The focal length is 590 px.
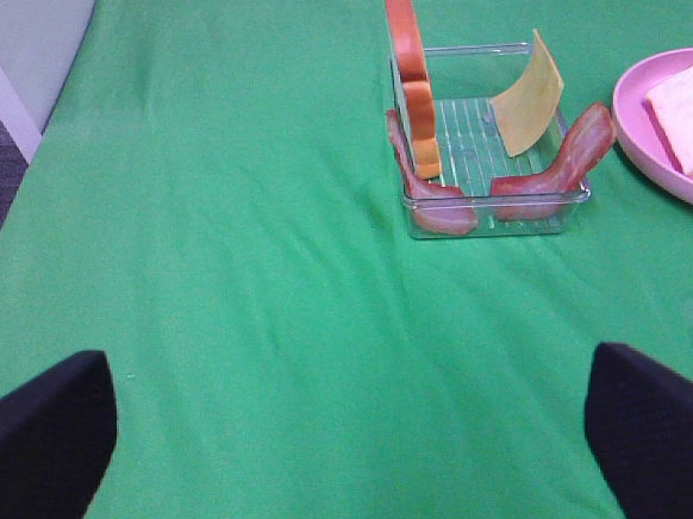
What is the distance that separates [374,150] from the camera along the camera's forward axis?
52.3 centimetres

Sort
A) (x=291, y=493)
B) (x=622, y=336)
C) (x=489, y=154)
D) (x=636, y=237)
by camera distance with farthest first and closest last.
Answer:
(x=489, y=154) > (x=636, y=237) > (x=622, y=336) > (x=291, y=493)

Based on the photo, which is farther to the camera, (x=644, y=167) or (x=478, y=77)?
(x=478, y=77)

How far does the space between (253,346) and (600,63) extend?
1.456 ft

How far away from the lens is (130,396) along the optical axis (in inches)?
15.41

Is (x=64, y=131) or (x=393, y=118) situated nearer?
(x=393, y=118)

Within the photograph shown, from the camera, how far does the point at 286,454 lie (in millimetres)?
364

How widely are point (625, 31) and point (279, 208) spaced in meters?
0.422

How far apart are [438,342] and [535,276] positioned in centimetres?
9.2

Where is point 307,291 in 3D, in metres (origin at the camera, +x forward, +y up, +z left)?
(0.435, -0.023, 0.029)

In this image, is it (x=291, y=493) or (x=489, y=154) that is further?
(x=489, y=154)

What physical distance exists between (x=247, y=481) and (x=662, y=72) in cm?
50.3

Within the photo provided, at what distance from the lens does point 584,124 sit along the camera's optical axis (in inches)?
16.66

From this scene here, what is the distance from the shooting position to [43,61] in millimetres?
567

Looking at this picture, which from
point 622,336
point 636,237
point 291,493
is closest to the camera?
point 291,493

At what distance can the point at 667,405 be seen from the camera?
3.76 inches

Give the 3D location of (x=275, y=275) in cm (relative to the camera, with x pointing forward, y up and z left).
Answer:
(44.5, -1.2, 5.3)

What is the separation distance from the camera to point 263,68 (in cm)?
60.6

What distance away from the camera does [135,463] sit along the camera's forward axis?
1.199 ft

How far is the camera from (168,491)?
0.355m

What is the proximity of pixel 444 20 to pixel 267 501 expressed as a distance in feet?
1.720

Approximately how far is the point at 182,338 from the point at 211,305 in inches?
1.23

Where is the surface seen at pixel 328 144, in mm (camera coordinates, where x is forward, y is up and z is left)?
(530, 105, 17)
